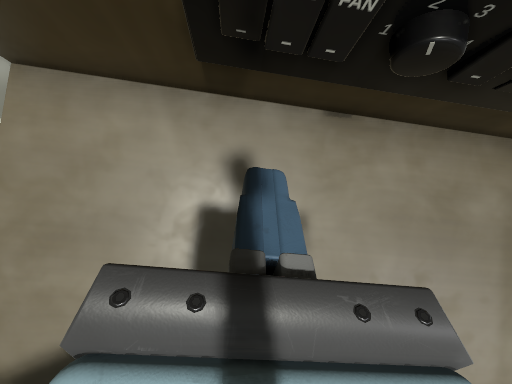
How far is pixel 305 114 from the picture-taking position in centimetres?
22.8

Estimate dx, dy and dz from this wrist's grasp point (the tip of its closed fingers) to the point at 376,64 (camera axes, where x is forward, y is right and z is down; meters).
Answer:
(0.011, 0.070, -0.078)

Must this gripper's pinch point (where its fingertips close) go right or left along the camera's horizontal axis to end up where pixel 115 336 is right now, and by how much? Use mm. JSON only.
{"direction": "left", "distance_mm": 32}

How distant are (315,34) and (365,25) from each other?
0.90 inches

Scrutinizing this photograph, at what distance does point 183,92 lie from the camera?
217mm

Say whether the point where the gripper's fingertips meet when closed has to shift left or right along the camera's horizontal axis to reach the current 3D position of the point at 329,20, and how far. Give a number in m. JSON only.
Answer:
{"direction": "right", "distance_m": 0.031}

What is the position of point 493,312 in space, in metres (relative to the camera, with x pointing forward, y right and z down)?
(0.239, 0.239, 0.121)

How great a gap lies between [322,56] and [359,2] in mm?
33

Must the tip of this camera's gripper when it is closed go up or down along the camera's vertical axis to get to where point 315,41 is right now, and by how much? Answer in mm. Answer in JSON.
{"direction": "up", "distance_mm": 79}

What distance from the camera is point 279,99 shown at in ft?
0.726

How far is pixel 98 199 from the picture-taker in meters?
0.205

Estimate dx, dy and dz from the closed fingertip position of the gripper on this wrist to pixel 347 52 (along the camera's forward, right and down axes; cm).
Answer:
(-0.5, 4.6, -7.6)

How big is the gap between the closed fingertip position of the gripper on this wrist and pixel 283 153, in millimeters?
103

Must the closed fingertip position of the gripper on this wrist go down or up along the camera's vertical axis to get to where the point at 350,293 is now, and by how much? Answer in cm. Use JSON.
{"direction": "down", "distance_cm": 2.6}

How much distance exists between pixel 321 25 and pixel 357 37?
19 mm

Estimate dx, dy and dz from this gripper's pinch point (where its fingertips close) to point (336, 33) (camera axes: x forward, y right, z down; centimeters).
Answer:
(-1.6, 3.7, -7.9)

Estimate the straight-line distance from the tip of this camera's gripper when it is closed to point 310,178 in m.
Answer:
0.107

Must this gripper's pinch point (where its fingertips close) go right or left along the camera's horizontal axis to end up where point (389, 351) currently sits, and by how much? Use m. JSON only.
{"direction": "right", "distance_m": 0.030}

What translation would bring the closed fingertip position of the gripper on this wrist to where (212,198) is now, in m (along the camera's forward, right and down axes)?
(0.083, -0.042, 0.004)

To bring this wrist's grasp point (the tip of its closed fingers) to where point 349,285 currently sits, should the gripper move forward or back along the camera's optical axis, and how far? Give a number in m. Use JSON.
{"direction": "back", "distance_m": 0.063}
